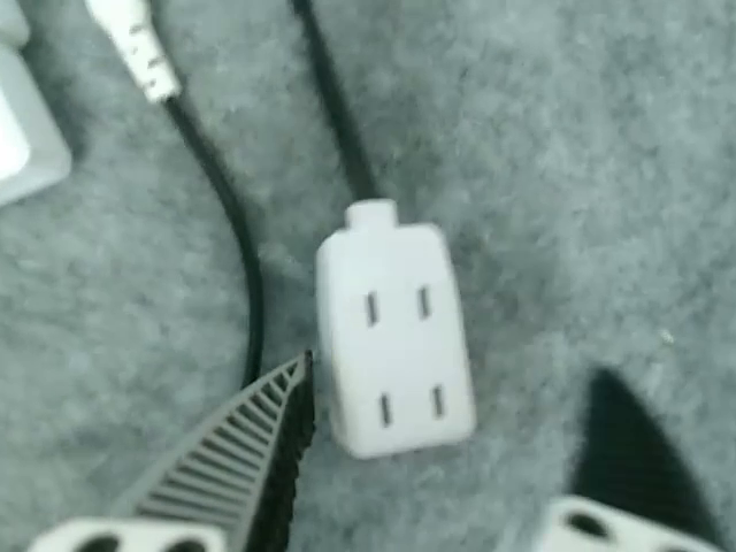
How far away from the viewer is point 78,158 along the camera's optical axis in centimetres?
12.1

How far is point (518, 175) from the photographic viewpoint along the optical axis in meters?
0.135

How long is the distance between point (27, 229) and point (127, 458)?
61 mm

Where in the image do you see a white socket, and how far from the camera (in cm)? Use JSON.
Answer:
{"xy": [395, 335], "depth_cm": 11.7}

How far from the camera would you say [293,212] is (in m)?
0.133

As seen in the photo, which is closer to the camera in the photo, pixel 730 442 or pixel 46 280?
pixel 46 280

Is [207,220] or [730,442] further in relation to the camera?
[730,442]

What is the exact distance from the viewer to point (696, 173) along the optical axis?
0.138 meters

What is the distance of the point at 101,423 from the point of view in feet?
0.434

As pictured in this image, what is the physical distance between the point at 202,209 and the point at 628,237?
0.362 ft

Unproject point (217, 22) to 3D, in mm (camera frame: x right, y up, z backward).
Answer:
(-33, 58, -124)

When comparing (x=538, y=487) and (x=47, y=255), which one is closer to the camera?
(x=47, y=255)

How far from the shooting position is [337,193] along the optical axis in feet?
0.438

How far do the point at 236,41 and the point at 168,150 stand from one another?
3.0cm

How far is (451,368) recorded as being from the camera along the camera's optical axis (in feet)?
0.392

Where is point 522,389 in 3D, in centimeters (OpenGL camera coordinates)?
(4.4, -3.2, -14.1)

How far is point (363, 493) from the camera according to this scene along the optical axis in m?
0.141

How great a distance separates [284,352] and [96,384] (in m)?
0.047
